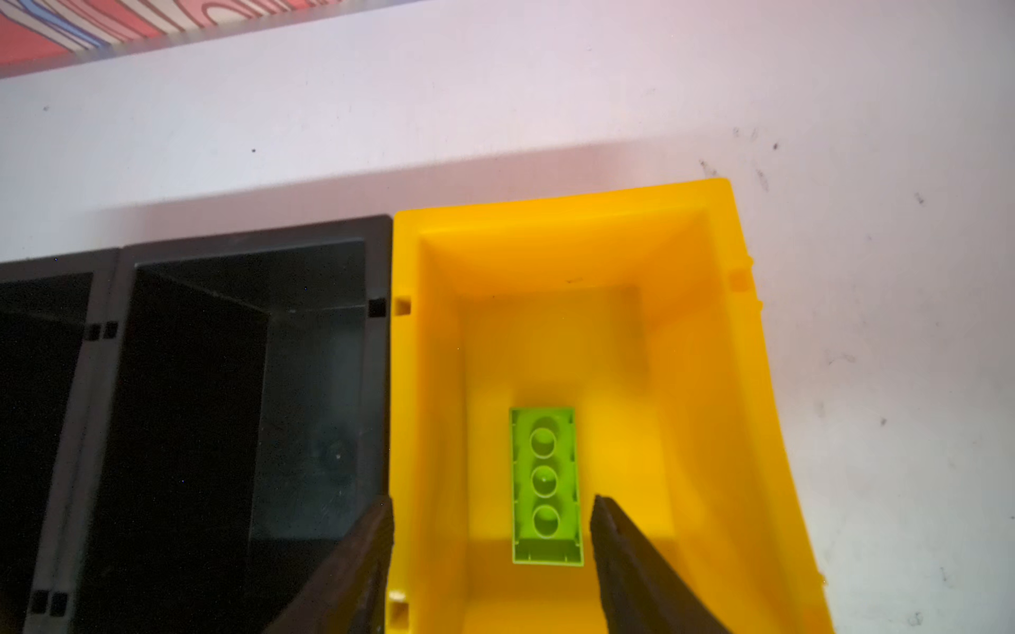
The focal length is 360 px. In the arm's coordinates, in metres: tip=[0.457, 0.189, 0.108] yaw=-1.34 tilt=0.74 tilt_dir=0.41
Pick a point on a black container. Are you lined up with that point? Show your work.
Black container: pixel (234, 467)
Where the gripper would land if it went straight down: (511, 471)
Offset right in the image ≈ -0.145 m
Offset up in the image ≈ 0.001 m
Image right, in the arm's axes = (cos(yaw), sin(yaw)) = (cos(-1.34), sin(-1.34)) = (0.229, -0.973)
Image up, in the arm's axes = (-sin(yaw), cos(yaw)) = (0.973, 0.229)
Move = offset right × image right + offset up × image up = -0.145 × (0.229, -0.973) + 0.001 × (0.973, 0.229) = (-0.032, 0.141) m
Goal = tip + move = (0.457, 0.189) + (-0.032, 0.141) = (0.425, 0.330) m
Distance to move = √((-0.032)² + 0.141²) = 0.145 m
Lined up (within 0.02 m)? 0.145 ≥ 0.02, so no
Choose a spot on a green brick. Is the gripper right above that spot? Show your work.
Green brick: pixel (544, 443)
Where the gripper would land if it went straight down: (511, 471)
Offset right in the image ≈ 0.016 m
Offset up in the image ≈ 0.013 m
Image right, in the arm's axes = (cos(yaw), sin(yaw)) = (cos(-1.34), sin(-1.34)) = (0.229, -0.973)
Image up, in the arm's axes = (-sin(yaw), cos(yaw)) = (0.973, 0.229)
Move = offset right × image right + offset up × image up = 0.016 × (0.229, -0.973) + 0.013 × (0.973, 0.229) = (0.016, -0.013) m
Goal = tip + move = (0.457, 0.189) + (0.016, -0.013) = (0.473, 0.176) m
Distance to move = √(0.016² + (-0.013)²) = 0.021 m
Lined up (within 0.02 m)? 0.021 ≥ 0.02, so no
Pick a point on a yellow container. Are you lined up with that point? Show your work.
Yellow container: pixel (583, 302)
Where the gripper would land if it went straight down: (511, 471)
Offset right in the image ≈ 0.040 m
Offset up in the image ≈ 0.080 m
Image right, in the arm's axes = (cos(yaw), sin(yaw)) = (cos(-1.34), sin(-1.34)) = (0.229, -0.973)
Image up, in the arm's axes = (-sin(yaw), cos(yaw)) = (0.973, 0.229)
Move = offset right × image right + offset up × image up = 0.040 × (0.229, -0.973) + 0.080 × (0.973, 0.229) = (0.087, -0.021) m
Goal = tip + move = (0.457, 0.189) + (0.087, -0.021) = (0.544, 0.168) m
Distance to move = √(0.087² + (-0.021)²) = 0.089 m
Lined up (within 0.02 m)? 0.089 ≥ 0.02, so no
